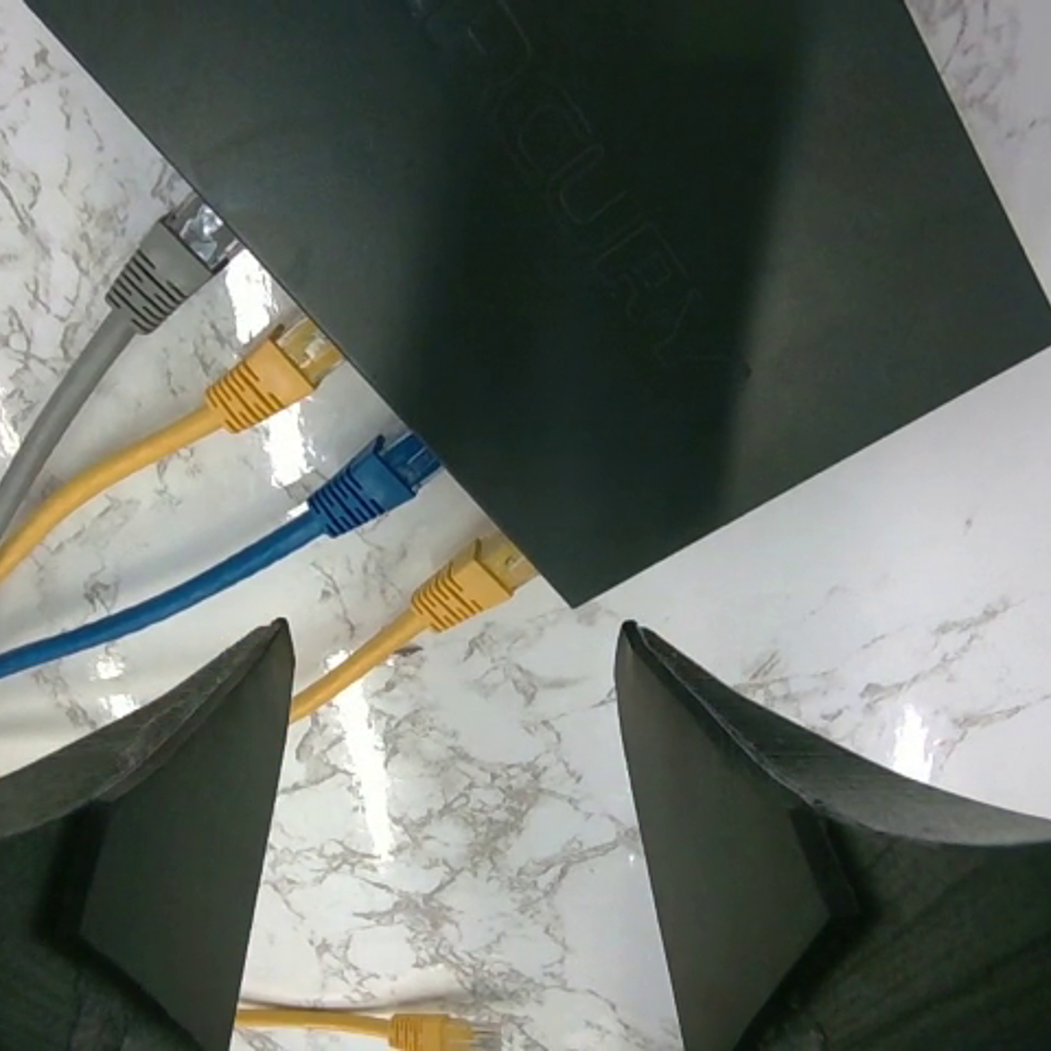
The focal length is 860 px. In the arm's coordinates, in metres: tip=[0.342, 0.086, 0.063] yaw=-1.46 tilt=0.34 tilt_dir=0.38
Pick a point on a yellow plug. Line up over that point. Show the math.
Yellow plug: pixel (272, 377)
Where the gripper would land: (472, 495)
Gap right in the picture ~ -0.037 m
Gap up in the picture ~ 0.034 m
Picture right, in the arm's axes = (cos(yaw), sin(yaw)) = (cos(-1.46), sin(-1.46)) = (0.111, -0.994)
Picture up, in the arm's axes = (-sin(yaw), cos(yaw)) = (0.994, 0.111)
Move = gap right * picture right + gap up * picture up = -0.037 * (0.111, -0.994) + 0.034 * (0.994, 0.111) = (0.030, 0.041) m
Target = tip + move = (0.342, 0.086) + (0.030, 0.041) = (0.372, 0.127) m
Distance to move = sqrt(0.030**2 + 0.041**2) = 0.051 m
Lined up before moving (within 0.02 m)? 0.051 >= 0.02, so no
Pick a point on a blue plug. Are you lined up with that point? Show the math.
Blue plug: pixel (373, 487)
Where the gripper would land: (472, 495)
Gap right in the picture ~ -0.019 m
Gap up in the picture ~ 0.010 m
Picture right, in the arm's axes = (cos(yaw), sin(yaw)) = (cos(-1.46), sin(-1.46)) = (0.111, -0.994)
Picture up, in the arm's axes = (-sin(yaw), cos(yaw)) = (0.994, 0.111)
Move = gap right * picture right + gap up * picture up = -0.019 * (0.111, -0.994) + 0.010 * (0.994, 0.111) = (0.008, 0.020) m
Target = tip + move = (0.342, 0.086) + (0.008, 0.020) = (0.350, 0.106) m
Distance to move = sqrt(0.008**2 + 0.020**2) = 0.022 m
Lined up (within 0.02 m)? 0.022 >= 0.02, so no
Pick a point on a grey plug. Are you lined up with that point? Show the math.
Grey plug: pixel (158, 274)
Where the gripper would land: (472, 495)
Gap right in the picture ~ -0.056 m
Gap up in the picture ~ 0.054 m
Picture right, in the arm's axes = (cos(yaw), sin(yaw)) = (cos(-1.46), sin(-1.46)) = (0.111, -0.994)
Picture up, in the arm's axes = (-sin(yaw), cos(yaw)) = (0.994, 0.111)
Move = gap right * picture right + gap up * picture up = -0.056 * (0.111, -0.994) + 0.054 * (0.994, 0.111) = (0.047, 0.062) m
Target = tip + move = (0.342, 0.086) + (0.047, 0.062) = (0.389, 0.148) m
Distance to move = sqrt(0.047**2 + 0.062**2) = 0.078 m
Lined up (within 0.02 m)? 0.078 >= 0.02, so no
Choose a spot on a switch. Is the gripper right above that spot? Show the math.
Switch: pixel (640, 220)
Where the gripper would land: (472, 495)
Gap right in the picture ~ 0.029 m
Gap up in the picture ~ 0.066 m
Picture right, in the arm's axes = (cos(yaw), sin(yaw)) = (cos(-1.46), sin(-1.46)) = (0.111, -0.994)
Picture up, in the arm's axes = (-sin(yaw), cos(yaw)) = (0.994, 0.111)
Move = gap right * picture right + gap up * picture up = 0.029 * (0.111, -0.994) + 0.066 * (0.994, 0.111) = (0.069, -0.022) m
Target = tip + move = (0.342, 0.086) + (0.069, -0.022) = (0.411, 0.064) m
Distance to move = sqrt(0.069**2 + (-0.022)**2) = 0.072 m
Lined up (within 0.02 m)? 0.072 >= 0.02, so no
